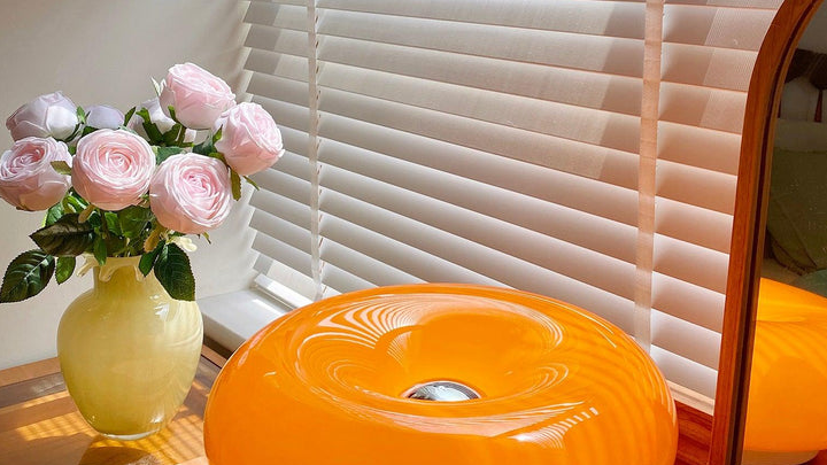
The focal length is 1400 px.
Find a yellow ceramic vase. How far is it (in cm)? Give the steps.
Location: (129, 351)
Endpoints: (126, 258), (130, 438)
Size in pixels = √((130 - 126)² + (438 - 258)²) = 180 px
True size ≈ 16.9 cm
Distance = focal length · true size / size in pixels = 1400 · 16.9 / 180 = 131.4 cm
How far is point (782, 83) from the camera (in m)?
0.97
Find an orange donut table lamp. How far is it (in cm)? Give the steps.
Location: (439, 436)
Endpoints: (205, 433), (673, 436)
Size in pixels = √((673 - 205)² + (436 - 433)²) = 468 px
True size ≈ 31.5 cm
Distance = focal length · true size / size in pixels = 1400 · 31.5 / 468 = 94.2 cm
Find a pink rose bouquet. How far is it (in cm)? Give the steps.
Location: (130, 177)
Endpoints: (6, 269), (275, 123)
Size in pixels = √((275 - 6)² + (269 - 123)²) = 306 px
True size ≈ 27.4 cm
Distance = focal length · true size / size in pixels = 1400 · 27.4 / 306 = 125.4 cm
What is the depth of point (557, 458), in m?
0.92
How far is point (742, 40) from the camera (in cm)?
106.0
